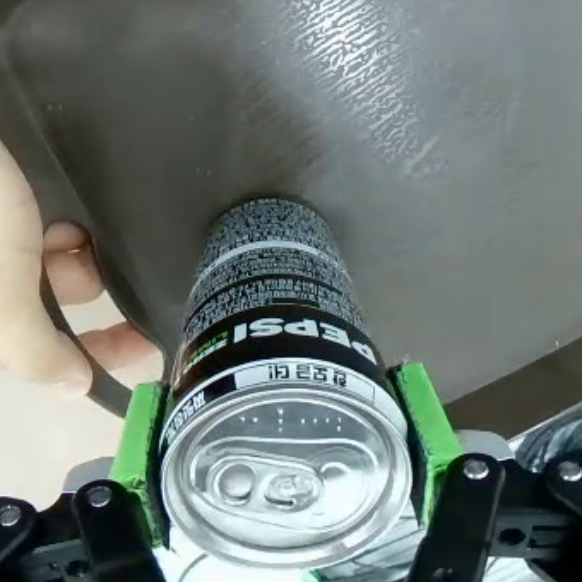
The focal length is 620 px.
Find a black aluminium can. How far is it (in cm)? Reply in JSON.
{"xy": [283, 444], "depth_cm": 12.3}
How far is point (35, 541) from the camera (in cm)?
10.3
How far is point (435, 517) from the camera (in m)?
0.102
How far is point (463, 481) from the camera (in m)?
0.111
